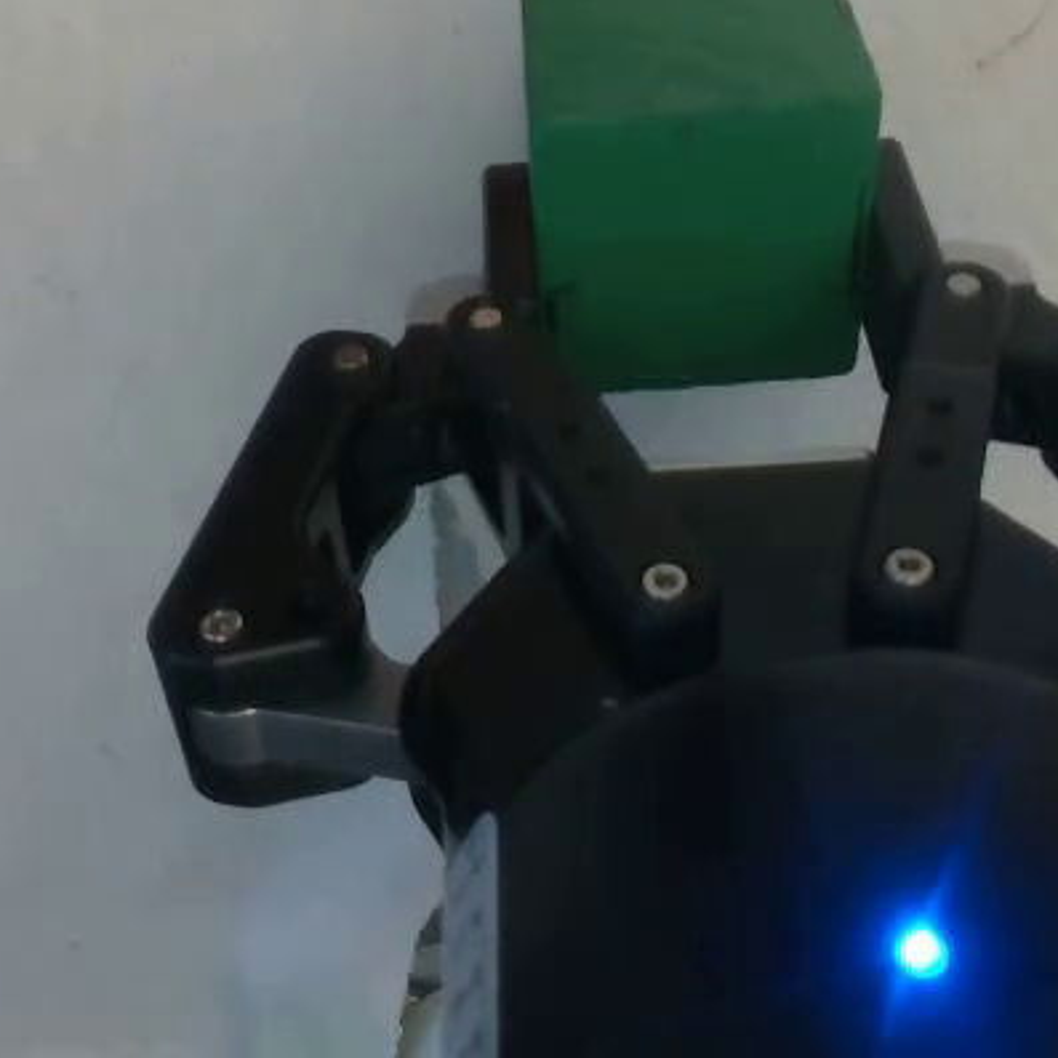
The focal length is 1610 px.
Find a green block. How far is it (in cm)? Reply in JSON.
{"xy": [739, 166], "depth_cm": 19.9}
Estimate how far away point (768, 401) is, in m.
0.398
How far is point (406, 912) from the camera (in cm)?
53.2
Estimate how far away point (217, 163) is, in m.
0.371
